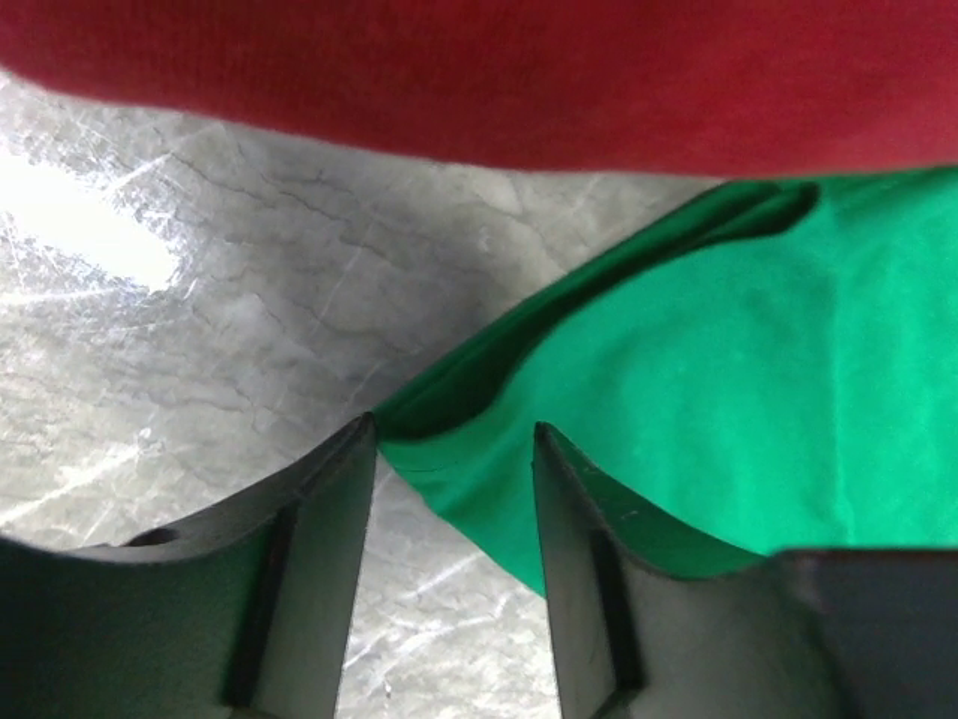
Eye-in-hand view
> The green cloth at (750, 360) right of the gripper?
yes
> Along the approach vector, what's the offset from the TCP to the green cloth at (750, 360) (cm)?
3.1
